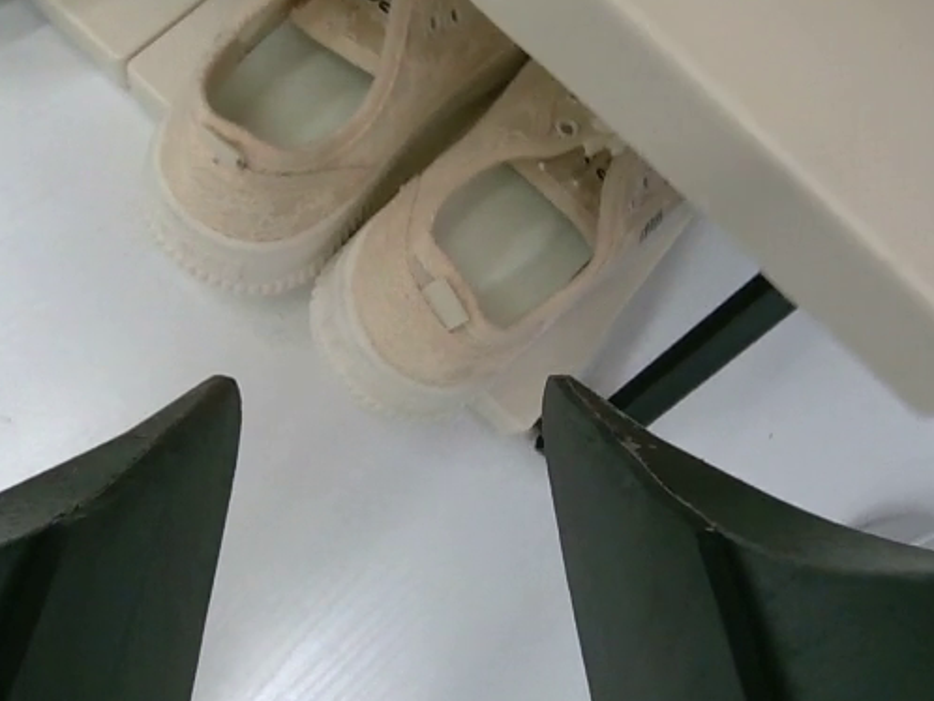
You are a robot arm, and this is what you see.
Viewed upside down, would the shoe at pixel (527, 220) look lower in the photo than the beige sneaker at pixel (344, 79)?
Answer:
No.
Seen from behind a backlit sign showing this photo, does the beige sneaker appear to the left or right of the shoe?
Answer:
Right.
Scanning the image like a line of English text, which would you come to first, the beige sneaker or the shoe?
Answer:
The beige sneaker.
